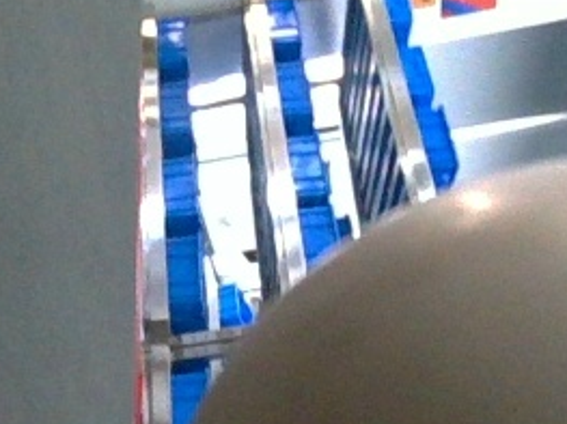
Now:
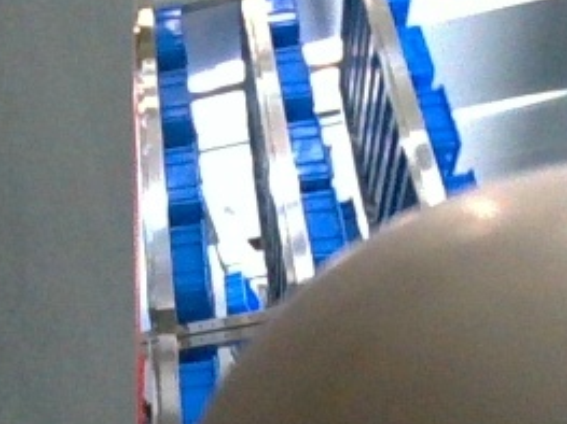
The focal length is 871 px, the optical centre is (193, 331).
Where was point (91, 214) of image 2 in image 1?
[95, 229]
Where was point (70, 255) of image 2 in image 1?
[74, 270]
